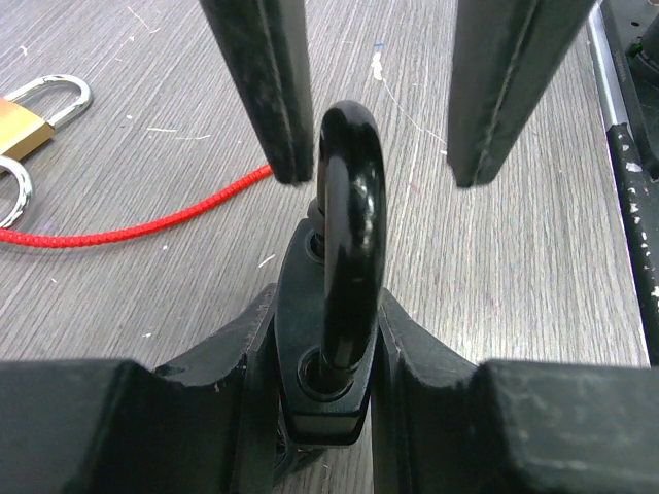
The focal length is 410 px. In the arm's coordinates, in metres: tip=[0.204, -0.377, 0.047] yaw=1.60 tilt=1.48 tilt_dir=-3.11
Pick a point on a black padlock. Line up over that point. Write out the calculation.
Black padlock: pixel (327, 355)
Where the gripper would land: (323, 294)
Gap right in the picture: about 0.002 m
Gap up in the picture: about -0.042 m
Picture right, in the arm's axes = (cos(yaw), sin(yaw)) = (cos(1.60), sin(1.60)) = (-0.029, 1.000)
Picture up, in the arm's axes = (-sin(yaw), cos(yaw)) = (-1.000, -0.029)
Move = gap right * picture right + gap up * picture up = 0.002 * (-0.029, 1.000) + (-0.042) * (-1.000, -0.029) = (0.042, 0.003) m
Target = tip + move = (0.204, -0.377) + (0.042, 0.003) = (0.246, -0.374) m
Distance to move = sqrt(0.042^2 + 0.003^2) = 0.042 m
Lined up before the move (within 0.02 m)? 0.042 >= 0.02, so no
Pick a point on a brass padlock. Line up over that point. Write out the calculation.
Brass padlock: pixel (26, 118)
Where the gripper would land: (323, 294)
Gap right in the picture: about -0.167 m
Gap up in the picture: about 0.114 m
Picture right, in the arm's axes = (cos(yaw), sin(yaw)) = (cos(1.60), sin(1.60)) = (-0.029, 1.000)
Picture up, in the arm's axes = (-sin(yaw), cos(yaw)) = (-1.000, -0.029)
Move = gap right * picture right + gap up * picture up = -0.167 * (-0.029, 1.000) + 0.114 * (-1.000, -0.029) = (-0.109, -0.170) m
Target = tip + move = (0.204, -0.377) + (-0.109, -0.170) = (0.095, -0.547) m
Distance to move = sqrt((-0.109)^2 + (-0.170)^2) = 0.202 m
Lined up before the move (within 0.02 m)? 0.202 >= 0.02, so no
